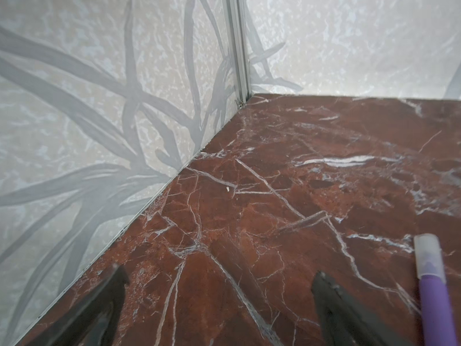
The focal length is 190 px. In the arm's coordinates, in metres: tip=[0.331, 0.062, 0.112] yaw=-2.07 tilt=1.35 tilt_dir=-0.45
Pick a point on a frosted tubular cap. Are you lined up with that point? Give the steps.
Frosted tubular cap: at (427, 244)
Going straight down, the gripper lands at: (240, 337)
Error right in the picture ≈ 0.165 m
Error up in the picture ≈ 0.049 m
Picture right, in the arm's axes = (cos(yaw), sin(yaw)) = (cos(-2.07), sin(-2.07)) = (-0.479, -0.878)
Picture up, in the arm's axes = (-sin(yaw), cos(yaw)) = (0.878, -0.479)
Move = error right × picture right + error up × picture up = 0.165 × (-0.479, -0.878) + 0.049 × (0.878, -0.479) = (-0.036, -0.168) m
Goal = tip + move = (0.331, 0.062) + (-0.036, -0.168) = (0.295, -0.106) m
Length of the move = √((-0.036)² + (-0.168)²) = 0.172 m
Lined up (within 0.02 m)? 0.172 ≥ 0.02, so no
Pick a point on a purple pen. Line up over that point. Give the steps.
Purple pen: at (438, 329)
Going straight down, the gripper lands at: (240, 337)
Error right in the picture ≈ 0.134 m
Error up in the picture ≈ -0.005 m, after correcting for the viewing angle (in raw pixels, the point is above the landing spot)
Picture right, in the arm's axes = (cos(yaw), sin(yaw)) = (cos(-2.07), sin(-2.07)) = (-0.479, -0.878)
Picture up, in the arm's axes = (-sin(yaw), cos(yaw)) = (0.878, -0.479)
Move = error right × picture right + error up × picture up = 0.134 × (-0.479, -0.878) + (-0.005) × (0.878, -0.479) = (-0.069, -0.115) m
Goal = tip + move = (0.331, 0.062) + (-0.069, -0.115) = (0.262, -0.053) m
Length of the move = √((-0.069)² + (-0.115)²) = 0.134 m
Lined up already (within 0.02 m)? 0.134 ≥ 0.02, so no
